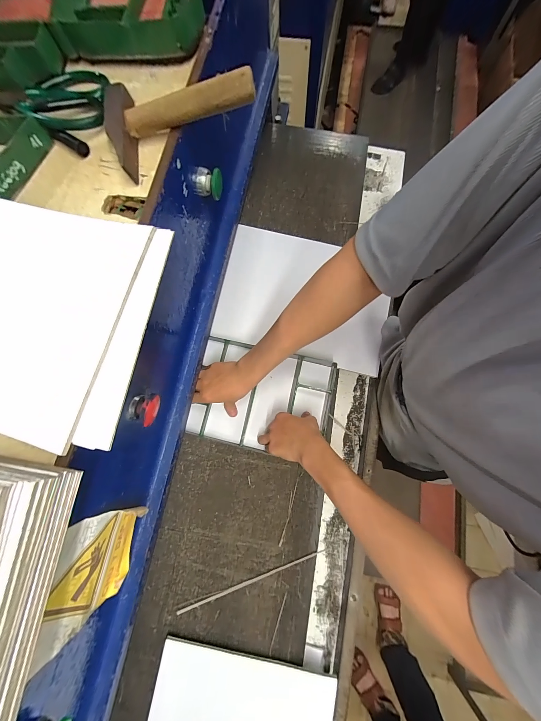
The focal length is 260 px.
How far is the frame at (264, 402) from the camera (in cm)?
54.4
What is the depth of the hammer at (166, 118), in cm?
28.1
